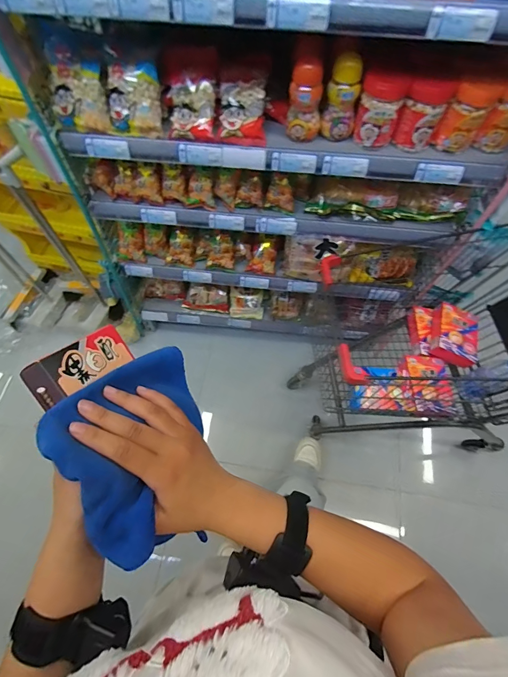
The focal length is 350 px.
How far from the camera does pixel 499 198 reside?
78.1 cm

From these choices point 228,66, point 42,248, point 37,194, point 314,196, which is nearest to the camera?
point 228,66

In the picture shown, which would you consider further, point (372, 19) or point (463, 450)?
point (463, 450)

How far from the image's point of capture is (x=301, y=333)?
4.739 ft

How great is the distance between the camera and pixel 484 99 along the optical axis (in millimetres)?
665

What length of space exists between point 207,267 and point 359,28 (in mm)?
739

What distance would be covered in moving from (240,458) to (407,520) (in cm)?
73.3

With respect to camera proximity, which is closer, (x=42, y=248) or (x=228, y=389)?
(x=228, y=389)

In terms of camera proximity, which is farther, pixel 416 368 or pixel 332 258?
pixel 416 368

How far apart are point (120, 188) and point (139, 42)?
0.322 metres

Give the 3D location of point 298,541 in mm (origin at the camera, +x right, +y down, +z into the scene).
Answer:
(40, 181, 316)

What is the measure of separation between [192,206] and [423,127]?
562 mm

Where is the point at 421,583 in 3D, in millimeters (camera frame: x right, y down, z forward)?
(144, 211, 305)

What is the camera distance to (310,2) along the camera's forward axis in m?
0.534

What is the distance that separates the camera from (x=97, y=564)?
0.314m

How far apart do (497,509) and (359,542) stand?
1452 millimetres

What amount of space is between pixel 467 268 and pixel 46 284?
173.2cm

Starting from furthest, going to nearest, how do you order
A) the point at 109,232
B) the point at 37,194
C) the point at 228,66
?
the point at 37,194, the point at 109,232, the point at 228,66

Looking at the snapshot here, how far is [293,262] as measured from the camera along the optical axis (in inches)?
41.74

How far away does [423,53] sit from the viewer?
0.738m

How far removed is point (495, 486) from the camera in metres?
1.399

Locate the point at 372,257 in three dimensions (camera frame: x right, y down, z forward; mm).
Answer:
(365, -251, 1095)

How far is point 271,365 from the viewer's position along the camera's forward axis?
149.0 cm
